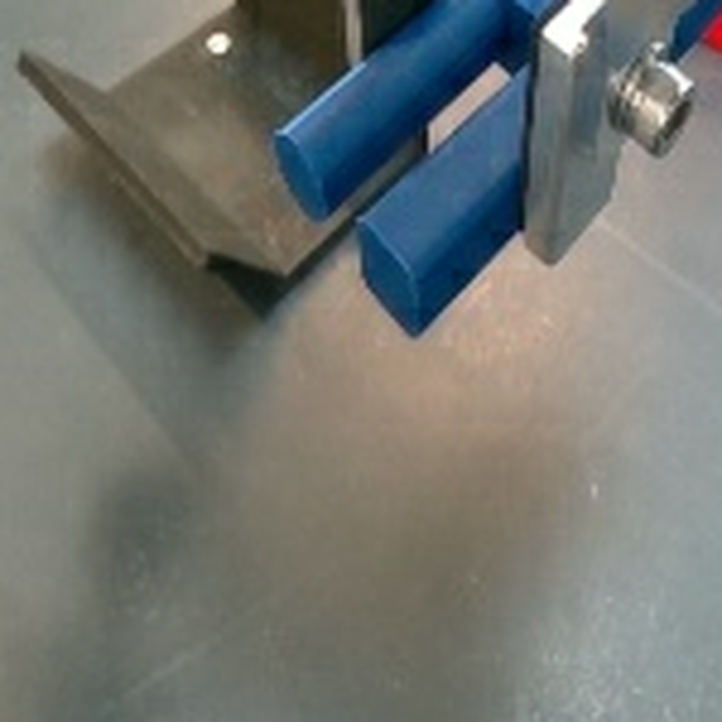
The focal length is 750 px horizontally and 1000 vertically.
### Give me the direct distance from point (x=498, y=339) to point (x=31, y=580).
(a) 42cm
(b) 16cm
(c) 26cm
(b)

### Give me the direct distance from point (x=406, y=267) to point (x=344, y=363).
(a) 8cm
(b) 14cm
(b)

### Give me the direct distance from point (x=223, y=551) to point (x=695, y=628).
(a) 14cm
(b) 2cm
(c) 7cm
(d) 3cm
(a)

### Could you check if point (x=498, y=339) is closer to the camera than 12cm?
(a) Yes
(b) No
(b)

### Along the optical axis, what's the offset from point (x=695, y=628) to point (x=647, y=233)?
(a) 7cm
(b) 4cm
(a)

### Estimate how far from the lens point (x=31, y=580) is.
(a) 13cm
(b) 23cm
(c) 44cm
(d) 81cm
(b)

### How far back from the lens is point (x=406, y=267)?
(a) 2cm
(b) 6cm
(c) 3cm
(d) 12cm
(d)

